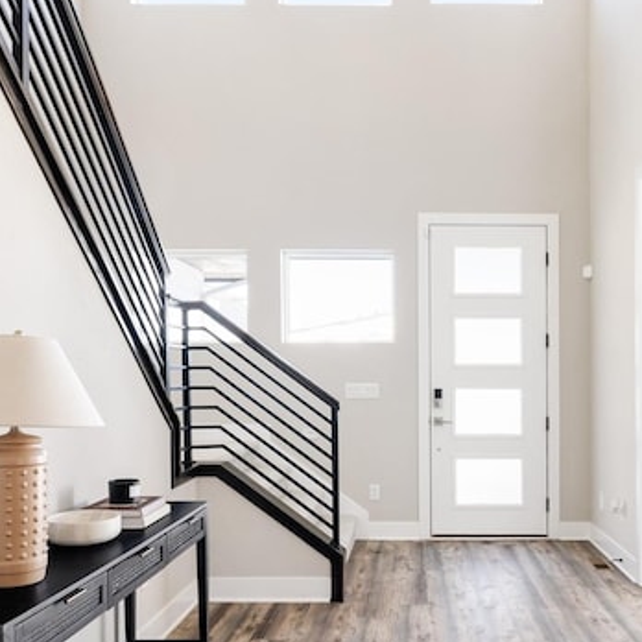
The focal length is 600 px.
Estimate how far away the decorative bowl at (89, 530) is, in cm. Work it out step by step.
Edge pixels: (47, 527), (122, 527)
Physical size ≈ 23.8 cm
Size in the image = 122 - 47 = 75 px
Depth = focal length · physical size / size in the image = 600 · 23.8 / 75 = 190.4 cm
